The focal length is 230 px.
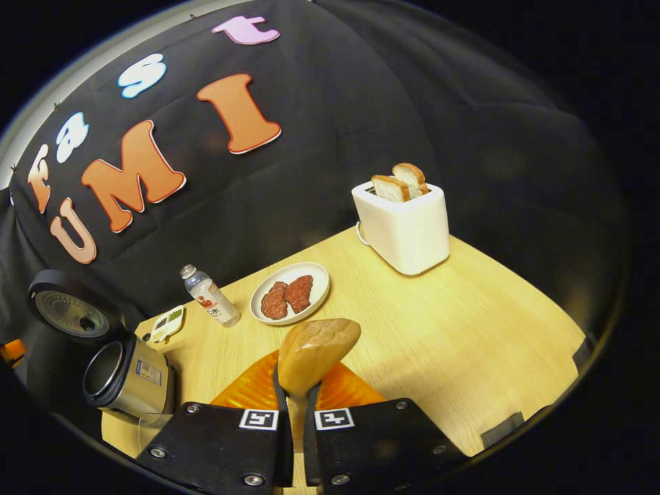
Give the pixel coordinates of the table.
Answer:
(470, 323)

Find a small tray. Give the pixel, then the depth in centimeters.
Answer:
[168,323], 53.8 centimeters

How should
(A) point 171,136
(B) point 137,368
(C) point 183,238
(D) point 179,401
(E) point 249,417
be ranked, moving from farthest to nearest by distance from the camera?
(C) point 183,238 > (A) point 171,136 > (D) point 179,401 > (B) point 137,368 > (E) point 249,417

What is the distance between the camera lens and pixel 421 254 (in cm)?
36.4

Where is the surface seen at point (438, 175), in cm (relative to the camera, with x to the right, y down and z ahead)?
(39.0, -28.0, 67.0)

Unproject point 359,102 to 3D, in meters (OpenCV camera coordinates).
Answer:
(0.112, -0.489, 0.525)

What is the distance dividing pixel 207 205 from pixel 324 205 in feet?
1.152

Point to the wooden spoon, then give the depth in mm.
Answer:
(316, 350), 89 mm

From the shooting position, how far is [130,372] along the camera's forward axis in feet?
0.641

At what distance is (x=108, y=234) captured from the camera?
1.544ft

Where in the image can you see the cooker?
[124,374]

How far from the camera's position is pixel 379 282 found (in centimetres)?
42.9

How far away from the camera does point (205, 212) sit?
56.7 cm

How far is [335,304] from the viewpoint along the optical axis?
1.371 ft

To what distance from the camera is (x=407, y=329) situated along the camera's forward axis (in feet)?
1.000

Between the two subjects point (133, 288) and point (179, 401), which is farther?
point (133, 288)

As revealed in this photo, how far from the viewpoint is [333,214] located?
0.676m

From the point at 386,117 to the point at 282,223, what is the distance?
0.507 metres

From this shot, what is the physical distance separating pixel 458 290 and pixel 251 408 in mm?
363

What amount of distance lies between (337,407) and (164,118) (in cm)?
75.6

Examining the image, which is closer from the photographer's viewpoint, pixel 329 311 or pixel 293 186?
pixel 329 311
